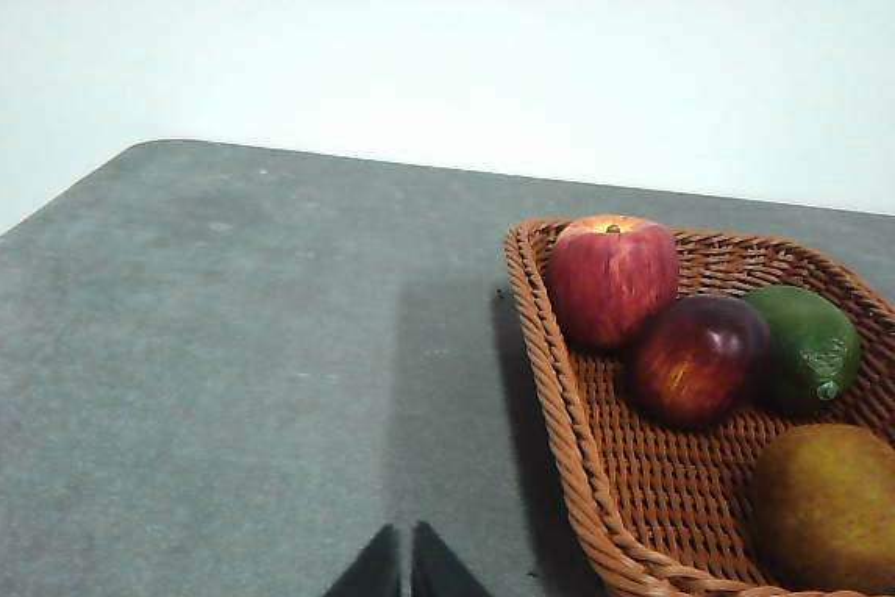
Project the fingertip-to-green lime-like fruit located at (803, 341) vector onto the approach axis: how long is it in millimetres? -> 218 mm
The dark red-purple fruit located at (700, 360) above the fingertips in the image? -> Yes
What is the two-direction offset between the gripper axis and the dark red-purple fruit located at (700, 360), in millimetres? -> Right 130 mm, down 34 mm
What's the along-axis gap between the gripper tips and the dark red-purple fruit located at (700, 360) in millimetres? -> 194 mm
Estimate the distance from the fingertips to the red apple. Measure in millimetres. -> 272 mm
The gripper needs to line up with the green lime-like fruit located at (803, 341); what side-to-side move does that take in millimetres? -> Right 187 mm
